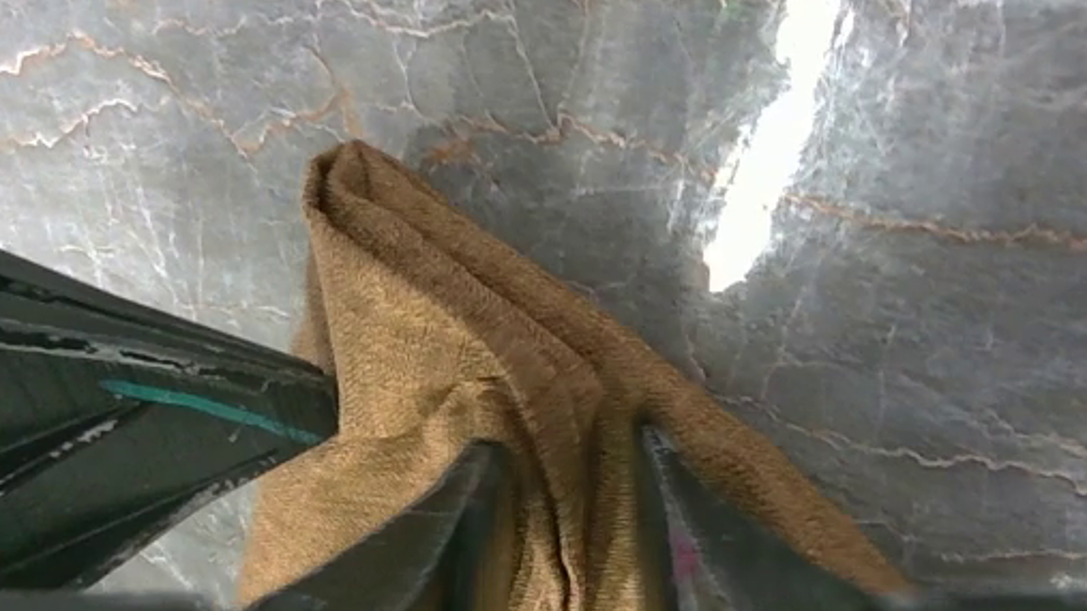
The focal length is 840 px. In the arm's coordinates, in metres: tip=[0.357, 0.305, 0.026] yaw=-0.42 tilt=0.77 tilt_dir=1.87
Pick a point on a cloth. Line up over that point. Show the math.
Cloth: at (449, 341)
Going straight down, the gripper lands at: (570, 445)
Gap right in the image ≈ -0.016 m
Gap up in the image ≈ 0.020 m
Image right, in the arm's axes = (cos(yaw), sin(yaw)) = (cos(-0.42), sin(-0.42)) = (0.913, -0.408)
Image up, in the arm's axes = (-sin(yaw), cos(yaw)) = (0.408, 0.913)
Move = gap right * image right + gap up * image up = -0.016 * (0.913, -0.408) + 0.020 * (0.408, 0.913) = (-0.006, 0.025) m
Goal = tip + move = (0.357, 0.305) + (-0.006, 0.025) = (0.351, 0.330) m
Length of the move = sqrt((-0.006)^2 + 0.025^2) = 0.026 m
Lined up before moving (within 0.02 m)? 0.026 >= 0.02, so no
